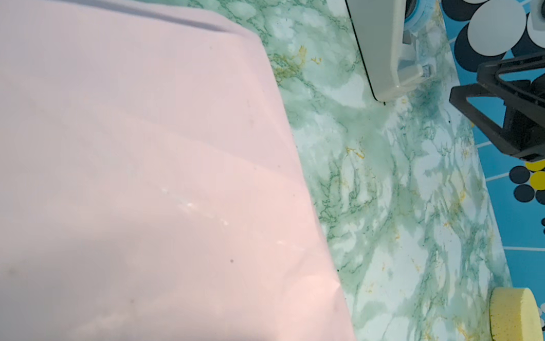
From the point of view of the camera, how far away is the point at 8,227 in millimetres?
70

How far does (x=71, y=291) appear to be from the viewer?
72 millimetres

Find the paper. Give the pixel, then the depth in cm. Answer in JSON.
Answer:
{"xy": [85, 177], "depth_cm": 8.4}

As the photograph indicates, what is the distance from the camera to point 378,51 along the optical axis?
1.039 feet

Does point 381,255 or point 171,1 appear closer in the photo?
point 171,1

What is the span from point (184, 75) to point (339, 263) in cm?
16.0

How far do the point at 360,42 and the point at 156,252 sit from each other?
0.956ft

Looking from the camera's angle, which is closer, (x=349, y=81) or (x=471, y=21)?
(x=349, y=81)

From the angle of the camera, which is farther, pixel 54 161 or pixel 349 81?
pixel 349 81

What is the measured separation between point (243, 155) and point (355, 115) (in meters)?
0.205

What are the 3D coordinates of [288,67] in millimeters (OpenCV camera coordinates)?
(12, -68, 251)

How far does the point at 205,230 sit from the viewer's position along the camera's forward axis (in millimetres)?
98

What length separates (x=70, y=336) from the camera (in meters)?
0.070

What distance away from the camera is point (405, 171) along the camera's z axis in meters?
0.344

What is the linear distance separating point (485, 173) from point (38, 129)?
0.638 meters

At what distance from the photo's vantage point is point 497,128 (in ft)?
1.045

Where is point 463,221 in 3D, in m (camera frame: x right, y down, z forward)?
(0.241, 0.061, 0.427)

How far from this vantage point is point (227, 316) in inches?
3.73
